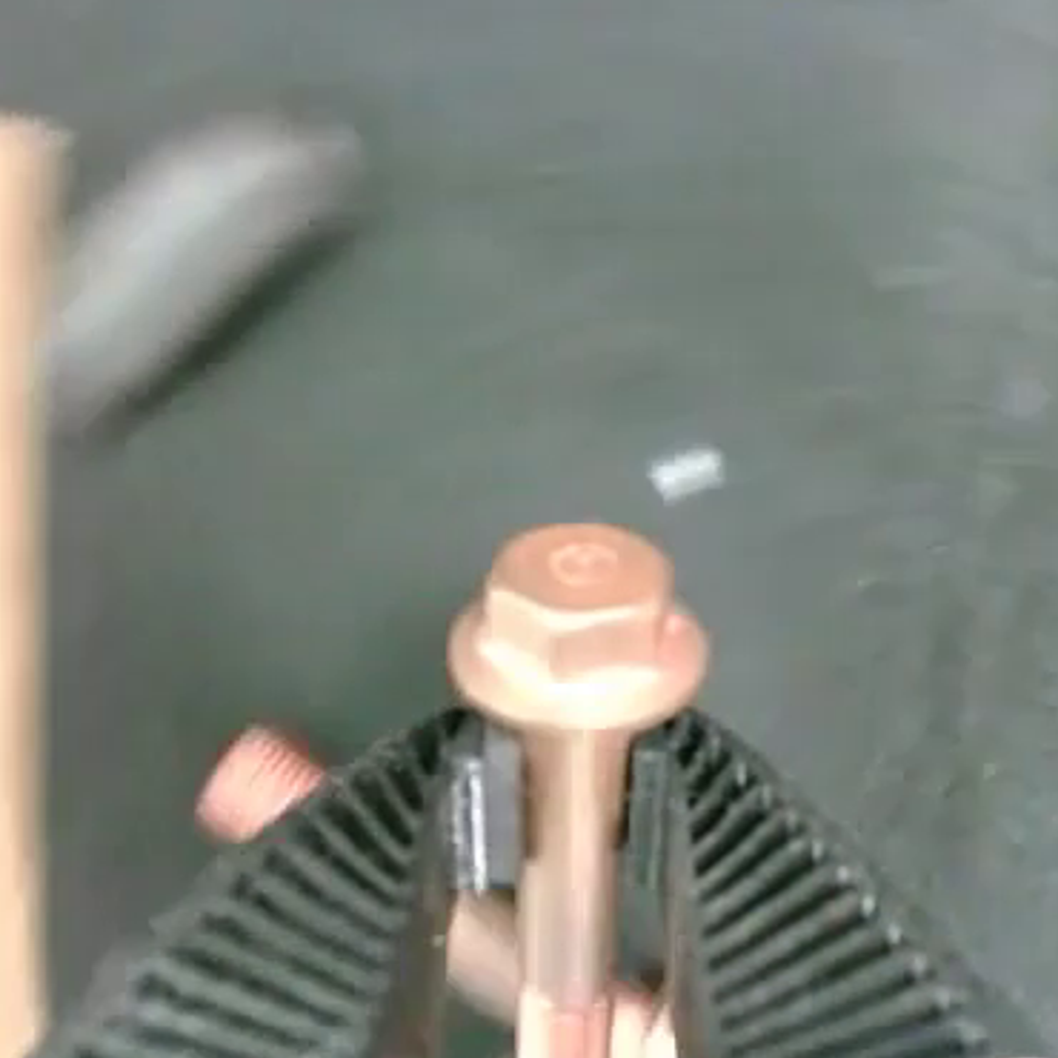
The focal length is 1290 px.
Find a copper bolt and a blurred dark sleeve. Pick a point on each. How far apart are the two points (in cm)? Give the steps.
Copper bolt: at (570, 830), depth ≈ 12.6 cm
Blurred dark sleeve: at (190, 241), depth ≈ 15.3 cm
Difference across the image ≈ 8.0 cm
Depth difference = 15.3 − 12.6 = 2.7 cm
Distance = √(difference across the image² + depth difference²) = √(8.0² + 2.7²) = 8.4 cm
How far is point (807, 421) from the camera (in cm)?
14.9
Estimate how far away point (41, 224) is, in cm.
16.1
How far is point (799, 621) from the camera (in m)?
0.159
